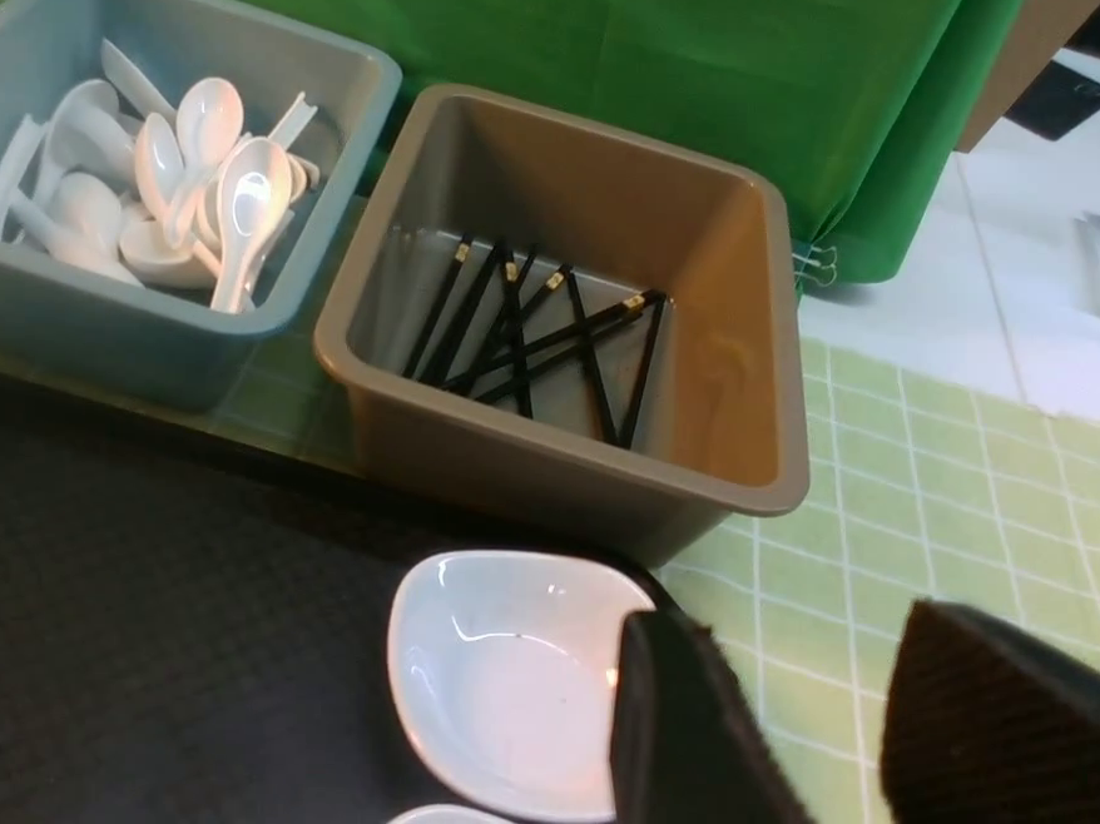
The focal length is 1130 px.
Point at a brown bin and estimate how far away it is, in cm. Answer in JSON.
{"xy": [508, 170], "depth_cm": 70.6}
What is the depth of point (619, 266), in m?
0.733
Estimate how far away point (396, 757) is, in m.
0.458
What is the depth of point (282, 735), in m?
0.457
